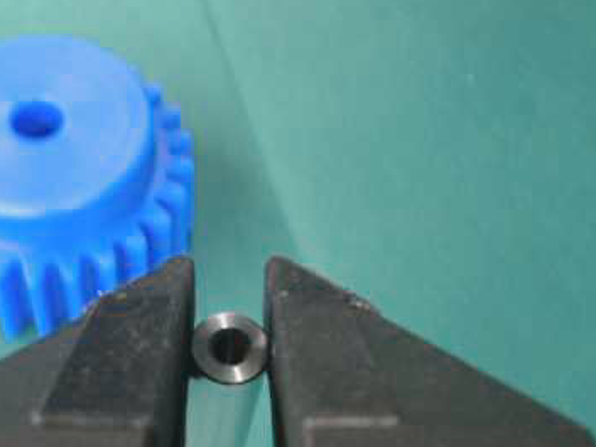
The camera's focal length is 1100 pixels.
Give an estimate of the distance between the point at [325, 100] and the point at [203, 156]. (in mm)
45 mm.
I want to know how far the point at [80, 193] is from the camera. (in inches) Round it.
10 in.
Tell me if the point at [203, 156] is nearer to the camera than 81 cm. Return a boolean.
True
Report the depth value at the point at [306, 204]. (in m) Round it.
0.32 m.
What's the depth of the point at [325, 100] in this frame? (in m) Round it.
0.35 m.
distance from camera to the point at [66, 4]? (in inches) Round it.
14 in.
